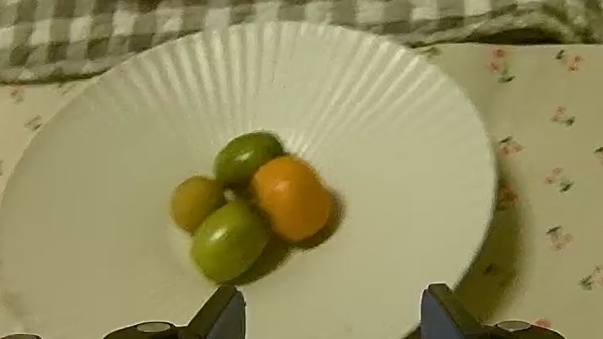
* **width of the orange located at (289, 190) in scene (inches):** 1.0
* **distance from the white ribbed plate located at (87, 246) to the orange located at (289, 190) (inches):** 3.6
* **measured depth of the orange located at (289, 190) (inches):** 9.5
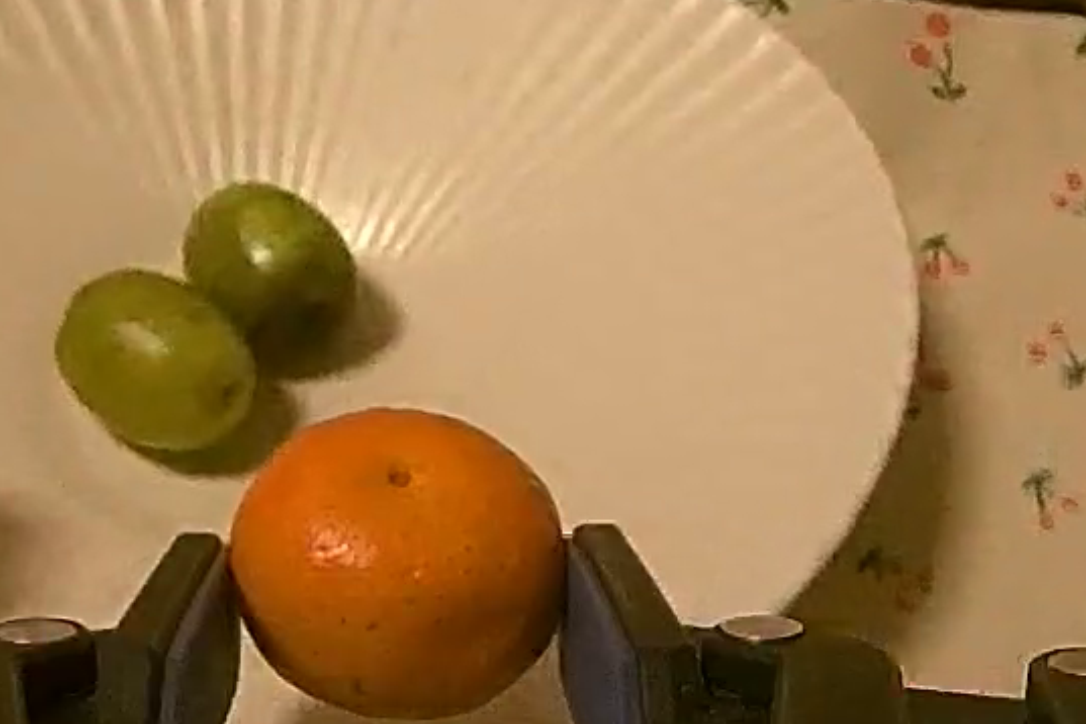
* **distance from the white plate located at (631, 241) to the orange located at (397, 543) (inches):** 5.4
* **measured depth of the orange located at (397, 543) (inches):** 4.9
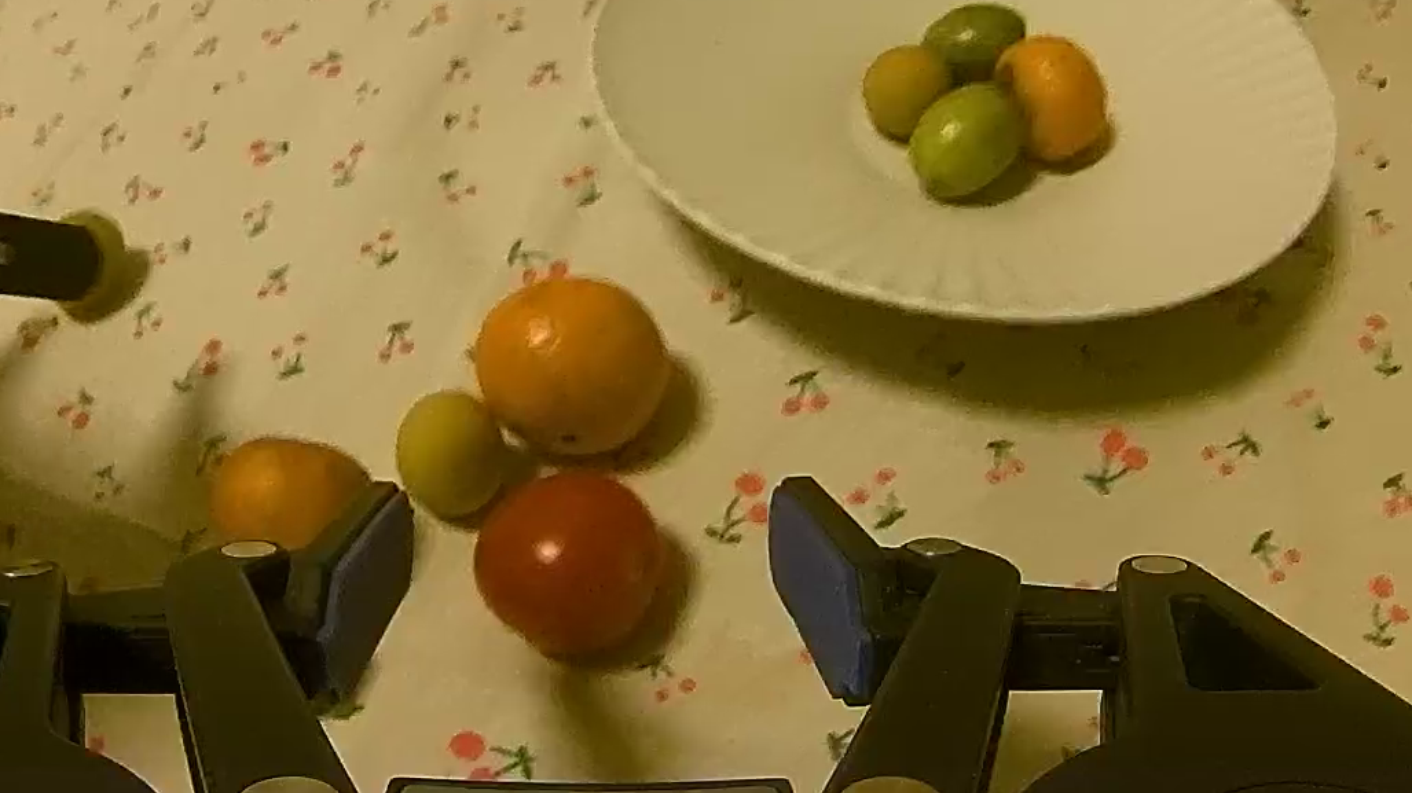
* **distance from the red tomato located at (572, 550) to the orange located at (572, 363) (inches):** 1.7
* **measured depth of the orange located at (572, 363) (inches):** 8.3
